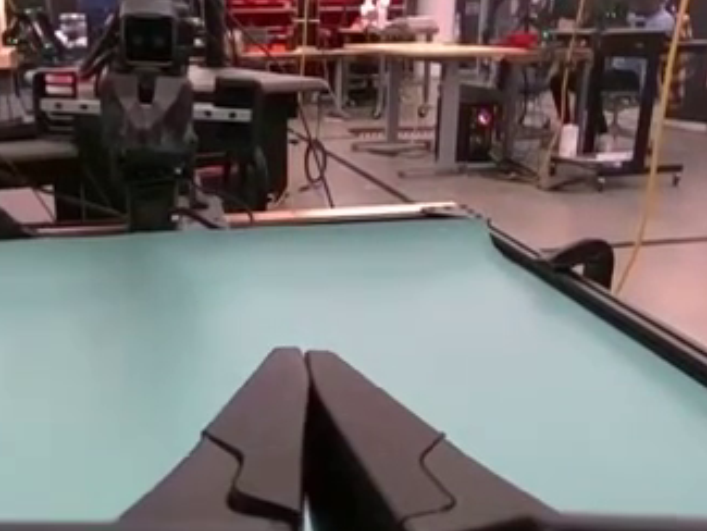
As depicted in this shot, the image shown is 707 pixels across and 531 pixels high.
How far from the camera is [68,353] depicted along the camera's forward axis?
20.97 inches

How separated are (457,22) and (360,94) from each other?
885mm

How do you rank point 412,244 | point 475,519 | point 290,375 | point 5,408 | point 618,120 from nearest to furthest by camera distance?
point 475,519, point 290,375, point 5,408, point 412,244, point 618,120

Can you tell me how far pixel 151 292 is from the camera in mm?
647

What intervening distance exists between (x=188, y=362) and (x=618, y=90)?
5205mm

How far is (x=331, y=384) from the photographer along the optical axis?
0.090 m

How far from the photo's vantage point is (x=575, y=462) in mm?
460

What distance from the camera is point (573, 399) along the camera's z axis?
53.0cm

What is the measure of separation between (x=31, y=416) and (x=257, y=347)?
0.188m

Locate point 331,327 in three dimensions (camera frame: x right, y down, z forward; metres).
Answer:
(-0.022, 0.053, 0.609)

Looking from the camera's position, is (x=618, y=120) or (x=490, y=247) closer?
(x=490, y=247)

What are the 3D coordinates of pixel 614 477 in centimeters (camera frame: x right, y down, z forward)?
(15.2, 12.6, 44.9)

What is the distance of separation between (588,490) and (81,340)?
38.3 cm

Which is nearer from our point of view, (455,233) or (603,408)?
(603,408)

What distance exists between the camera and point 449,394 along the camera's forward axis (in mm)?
523

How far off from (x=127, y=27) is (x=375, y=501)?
1.837ft

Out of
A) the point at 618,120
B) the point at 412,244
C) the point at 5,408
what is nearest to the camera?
the point at 5,408

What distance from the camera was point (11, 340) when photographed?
1.781ft

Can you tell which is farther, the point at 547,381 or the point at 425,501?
the point at 547,381

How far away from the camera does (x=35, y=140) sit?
3.619 feet

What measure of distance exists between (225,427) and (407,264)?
69.1 cm

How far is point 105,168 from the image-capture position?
104.9 centimetres

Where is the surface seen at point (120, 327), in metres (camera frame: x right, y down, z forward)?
(-0.200, 0.054, 0.578)
